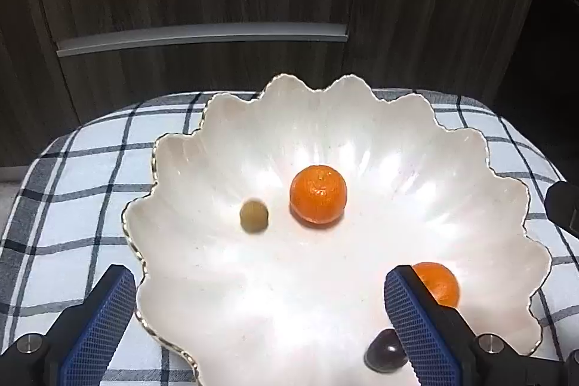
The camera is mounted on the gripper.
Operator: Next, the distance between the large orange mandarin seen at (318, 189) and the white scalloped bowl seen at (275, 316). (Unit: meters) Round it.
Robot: Straight-line distance, the large orange mandarin seen at (318, 189) to the white scalloped bowl seen at (275, 316): 0.10 m.
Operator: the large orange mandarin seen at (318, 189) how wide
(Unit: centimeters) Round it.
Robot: The large orange mandarin seen at (318, 189) has a width of 4 cm.
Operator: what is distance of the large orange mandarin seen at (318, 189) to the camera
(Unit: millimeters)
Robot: The z-distance from the camera to the large orange mandarin seen at (318, 189) is 265 mm.
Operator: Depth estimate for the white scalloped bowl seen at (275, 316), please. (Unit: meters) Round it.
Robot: Seen from the camera, the white scalloped bowl seen at (275, 316) lies at a depth of 0.23 m.
